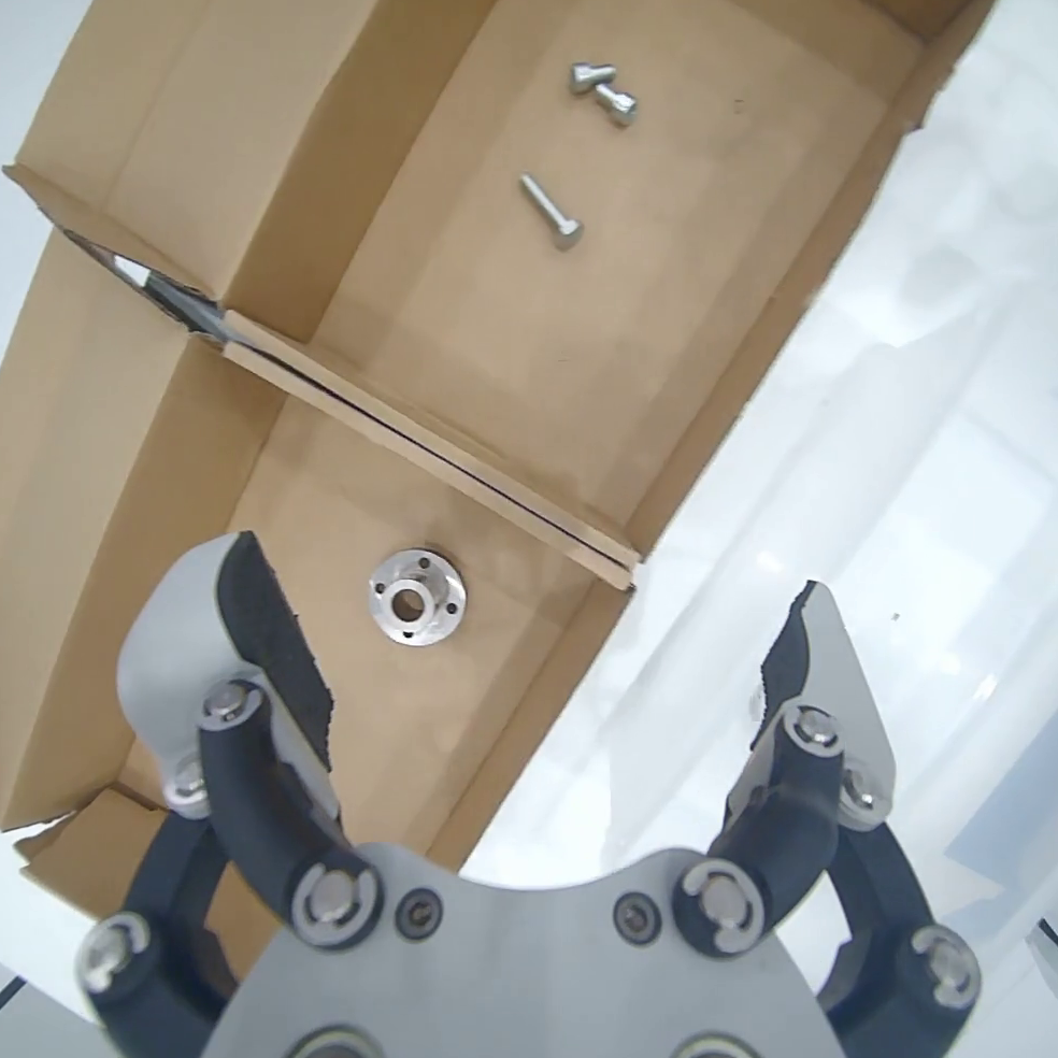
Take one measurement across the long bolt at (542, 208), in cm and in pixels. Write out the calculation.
Real span: about 4.3 cm
Endpoints: (519, 185), (576, 242)
Apparent span = sqrt((576 - 519)^2 + (242 - 185)^2) = 81 px
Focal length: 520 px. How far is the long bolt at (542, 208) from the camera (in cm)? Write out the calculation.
Depth = focal length * real span / apparent span = 520 * 4.3 / 81 = 27.6 cm
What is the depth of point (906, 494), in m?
0.278
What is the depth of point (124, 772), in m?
0.327
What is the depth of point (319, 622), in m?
0.304
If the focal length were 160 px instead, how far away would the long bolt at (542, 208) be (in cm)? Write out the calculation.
Depth = focal length * real span / apparent span = 160 * 4.3 / 81 = 8.5 cm
